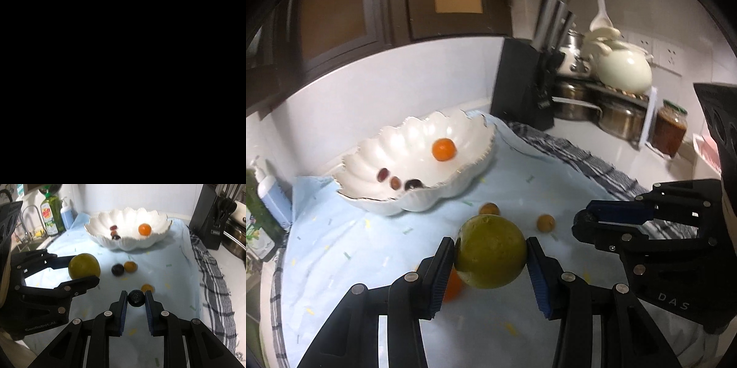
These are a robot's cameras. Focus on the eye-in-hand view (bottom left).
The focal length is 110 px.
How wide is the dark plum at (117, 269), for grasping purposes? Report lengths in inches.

~1.1 in

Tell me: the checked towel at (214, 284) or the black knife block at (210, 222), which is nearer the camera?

The checked towel

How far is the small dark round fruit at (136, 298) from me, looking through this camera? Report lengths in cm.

~11.3 cm

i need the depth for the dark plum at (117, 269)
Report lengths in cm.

~21.9 cm

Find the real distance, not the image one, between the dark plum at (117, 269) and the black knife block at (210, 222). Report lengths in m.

~0.316 m

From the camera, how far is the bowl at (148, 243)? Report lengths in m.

~0.249 m

